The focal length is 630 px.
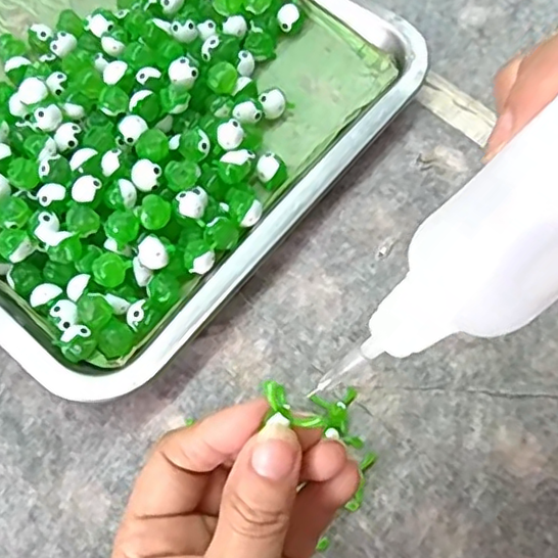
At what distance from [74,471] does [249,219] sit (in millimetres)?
138

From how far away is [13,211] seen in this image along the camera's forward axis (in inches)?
10.87

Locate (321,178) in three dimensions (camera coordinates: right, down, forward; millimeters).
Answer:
(19, -47, 302)

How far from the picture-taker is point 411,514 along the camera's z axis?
26.8 cm

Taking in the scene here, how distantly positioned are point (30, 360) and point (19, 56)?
0.178 m

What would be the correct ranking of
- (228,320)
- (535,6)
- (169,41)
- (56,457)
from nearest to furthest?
(56,457) < (228,320) < (169,41) < (535,6)

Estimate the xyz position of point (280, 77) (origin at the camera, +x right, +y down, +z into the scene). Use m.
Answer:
(0.000, -0.111, 0.349)

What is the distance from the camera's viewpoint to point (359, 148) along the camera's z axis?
0.314 metres

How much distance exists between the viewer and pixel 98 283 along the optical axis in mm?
278

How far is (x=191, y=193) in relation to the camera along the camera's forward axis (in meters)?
0.292

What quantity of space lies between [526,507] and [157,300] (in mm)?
177

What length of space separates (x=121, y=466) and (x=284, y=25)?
0.247 m

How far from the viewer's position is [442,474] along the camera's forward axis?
10.82 inches

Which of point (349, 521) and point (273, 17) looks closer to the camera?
point (349, 521)

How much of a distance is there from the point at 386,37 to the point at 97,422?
24.8 centimetres

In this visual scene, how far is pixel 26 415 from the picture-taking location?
269 mm

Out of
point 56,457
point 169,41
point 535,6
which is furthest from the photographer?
point 535,6

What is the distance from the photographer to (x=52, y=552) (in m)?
0.248

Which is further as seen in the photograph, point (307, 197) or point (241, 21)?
point (241, 21)

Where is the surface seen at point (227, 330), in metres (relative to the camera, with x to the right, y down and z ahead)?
(-0.025, 0.024, 0.291)

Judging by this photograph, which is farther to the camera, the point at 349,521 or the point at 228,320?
the point at 228,320

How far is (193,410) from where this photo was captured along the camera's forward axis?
0.277m

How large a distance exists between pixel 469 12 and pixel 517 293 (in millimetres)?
291
